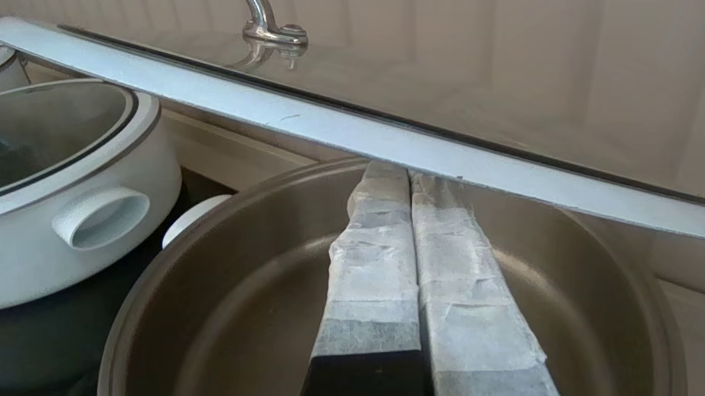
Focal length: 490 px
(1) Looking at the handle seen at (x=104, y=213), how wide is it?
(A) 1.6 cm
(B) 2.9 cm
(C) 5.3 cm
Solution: (C) 5.3 cm
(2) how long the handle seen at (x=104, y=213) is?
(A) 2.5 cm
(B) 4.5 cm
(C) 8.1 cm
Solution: (C) 8.1 cm
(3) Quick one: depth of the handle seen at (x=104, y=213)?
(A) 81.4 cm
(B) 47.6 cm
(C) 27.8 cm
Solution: (B) 47.6 cm
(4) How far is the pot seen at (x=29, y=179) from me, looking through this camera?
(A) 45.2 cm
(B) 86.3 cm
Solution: (A) 45.2 cm
